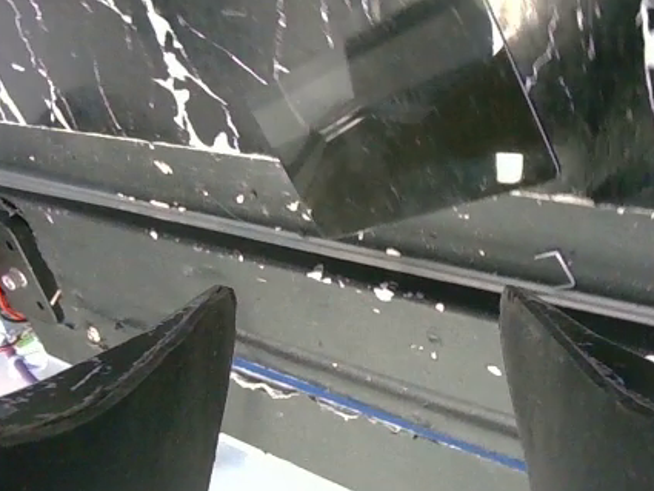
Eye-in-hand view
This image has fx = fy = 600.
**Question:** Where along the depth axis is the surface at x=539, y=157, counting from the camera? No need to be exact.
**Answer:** 15 cm from the camera.

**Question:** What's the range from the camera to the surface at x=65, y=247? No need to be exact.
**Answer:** It's 32 cm away.

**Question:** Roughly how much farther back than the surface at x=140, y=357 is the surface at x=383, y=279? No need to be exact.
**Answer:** Depth difference is 10 cm.

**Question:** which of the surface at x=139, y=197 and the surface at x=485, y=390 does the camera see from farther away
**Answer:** the surface at x=139, y=197

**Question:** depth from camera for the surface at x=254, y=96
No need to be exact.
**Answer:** Estimated at 19 cm.

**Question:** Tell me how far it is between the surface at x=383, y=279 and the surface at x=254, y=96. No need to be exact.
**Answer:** Roughly 7 cm in a straight line.

